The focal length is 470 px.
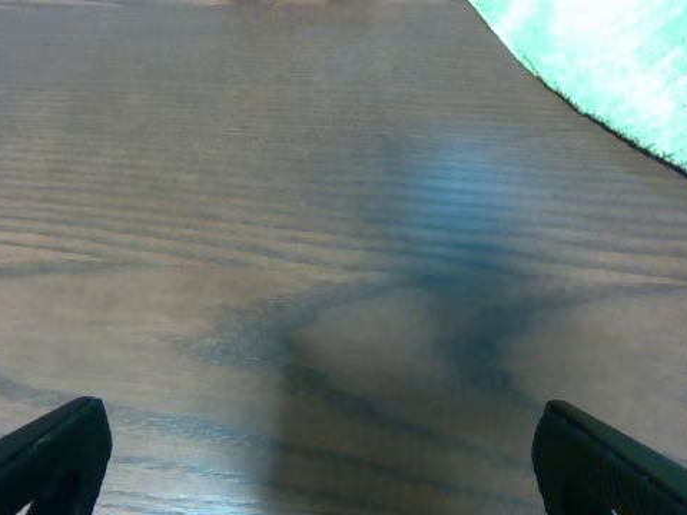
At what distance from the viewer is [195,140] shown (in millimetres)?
245

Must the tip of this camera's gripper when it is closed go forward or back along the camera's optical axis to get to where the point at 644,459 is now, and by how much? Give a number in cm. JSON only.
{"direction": "back", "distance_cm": 2.6}

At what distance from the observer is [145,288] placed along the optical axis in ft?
0.691

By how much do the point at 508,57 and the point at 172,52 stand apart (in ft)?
0.642

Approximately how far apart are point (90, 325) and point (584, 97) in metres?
0.267

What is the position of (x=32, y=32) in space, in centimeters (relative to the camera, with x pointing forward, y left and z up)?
(28.6, 20.1, 14.6)

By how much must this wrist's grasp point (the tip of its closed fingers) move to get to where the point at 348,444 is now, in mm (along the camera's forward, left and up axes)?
(87, -8, -39)

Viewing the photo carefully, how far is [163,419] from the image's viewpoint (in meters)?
0.187

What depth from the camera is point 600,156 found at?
23.4 cm

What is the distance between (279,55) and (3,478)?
0.838ft

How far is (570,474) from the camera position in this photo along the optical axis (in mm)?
83

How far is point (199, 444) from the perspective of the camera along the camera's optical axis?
182 mm

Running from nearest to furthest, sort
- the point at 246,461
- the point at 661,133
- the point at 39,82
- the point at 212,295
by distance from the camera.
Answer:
the point at 246,461 → the point at 212,295 → the point at 661,133 → the point at 39,82

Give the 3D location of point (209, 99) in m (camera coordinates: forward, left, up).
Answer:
(0.257, 0.076, 0.089)

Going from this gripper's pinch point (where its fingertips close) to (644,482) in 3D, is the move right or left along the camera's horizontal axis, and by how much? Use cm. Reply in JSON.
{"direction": "right", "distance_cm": 4.7}

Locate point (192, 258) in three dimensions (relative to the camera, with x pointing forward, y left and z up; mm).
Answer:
(217, 72, 0)

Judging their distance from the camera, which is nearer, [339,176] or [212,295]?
[212,295]

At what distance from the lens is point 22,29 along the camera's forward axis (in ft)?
0.943

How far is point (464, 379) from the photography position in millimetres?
191

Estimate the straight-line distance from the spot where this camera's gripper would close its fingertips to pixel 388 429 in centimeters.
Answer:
9.8

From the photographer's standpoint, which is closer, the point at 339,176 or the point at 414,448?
the point at 414,448

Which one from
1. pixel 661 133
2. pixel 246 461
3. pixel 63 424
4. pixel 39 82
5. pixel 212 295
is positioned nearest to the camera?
pixel 63 424

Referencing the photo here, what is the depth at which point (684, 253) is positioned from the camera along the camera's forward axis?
212mm

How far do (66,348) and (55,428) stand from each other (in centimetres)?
14.4

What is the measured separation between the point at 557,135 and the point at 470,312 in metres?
0.107

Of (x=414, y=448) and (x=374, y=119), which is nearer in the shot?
(x=414, y=448)

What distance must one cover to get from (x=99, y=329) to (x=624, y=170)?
0.846ft
